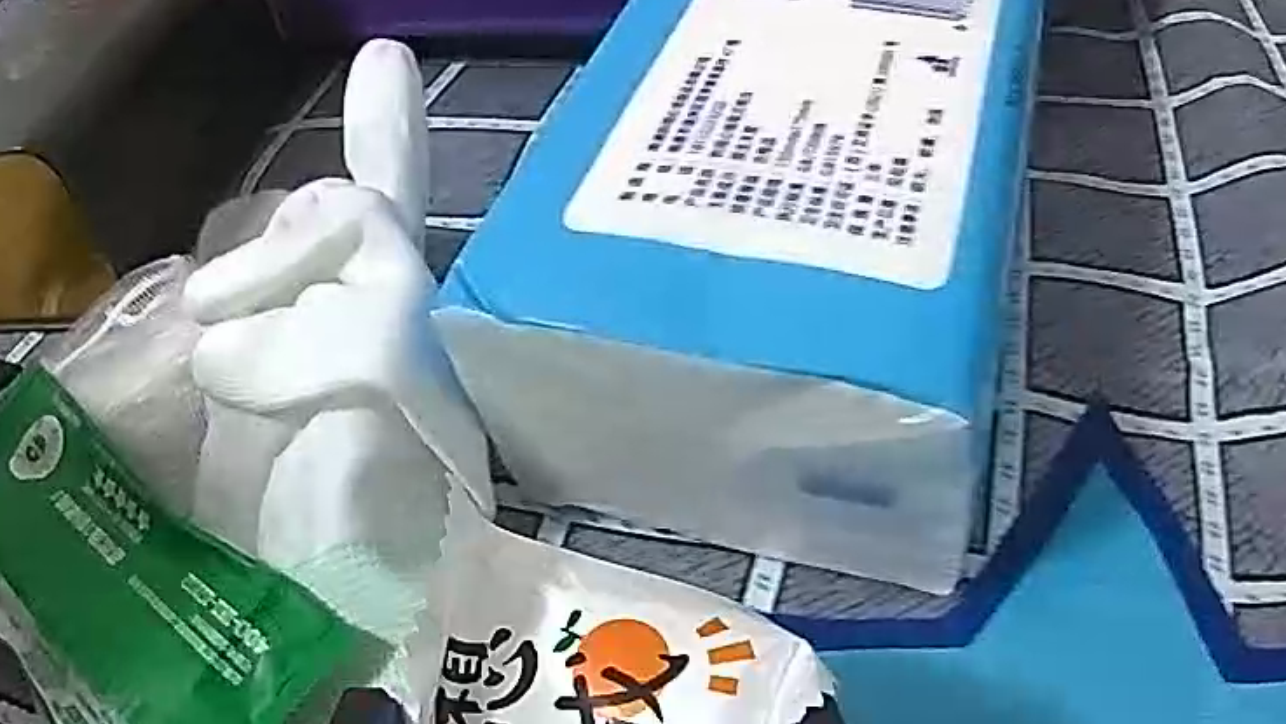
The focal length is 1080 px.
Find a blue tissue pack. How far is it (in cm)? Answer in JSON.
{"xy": [725, 302], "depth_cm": 16.0}
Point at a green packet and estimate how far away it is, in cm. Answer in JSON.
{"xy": [173, 656], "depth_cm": 18.2}
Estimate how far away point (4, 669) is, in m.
0.207
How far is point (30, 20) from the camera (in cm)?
27.5
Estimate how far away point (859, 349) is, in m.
0.152
